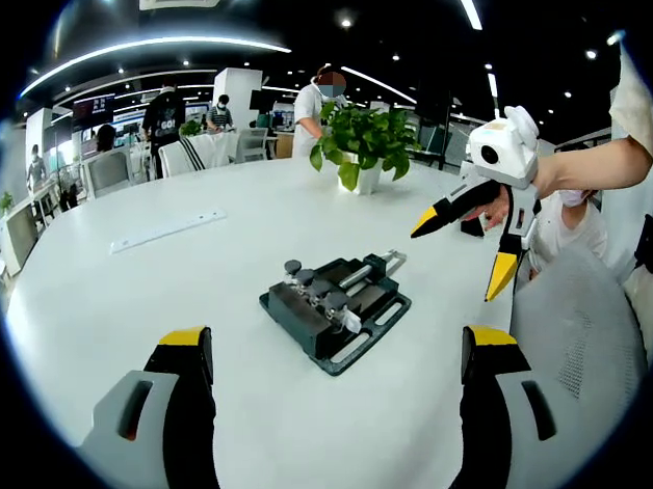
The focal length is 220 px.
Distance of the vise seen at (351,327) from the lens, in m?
0.203 m
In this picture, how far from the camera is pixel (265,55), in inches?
134.3 in
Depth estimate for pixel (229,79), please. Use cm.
356.9 cm
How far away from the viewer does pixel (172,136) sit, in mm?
1671 mm
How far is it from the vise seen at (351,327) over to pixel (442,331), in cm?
13.0 cm
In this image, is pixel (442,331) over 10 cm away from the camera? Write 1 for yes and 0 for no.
1
